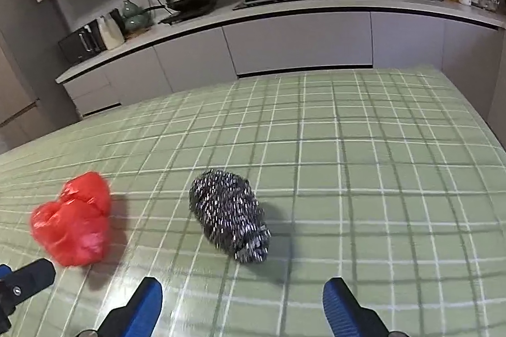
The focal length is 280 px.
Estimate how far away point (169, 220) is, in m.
0.244
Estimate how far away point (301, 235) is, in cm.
20.0
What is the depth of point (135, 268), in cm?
21.8
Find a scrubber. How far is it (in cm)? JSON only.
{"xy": [232, 214], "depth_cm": 18.0}
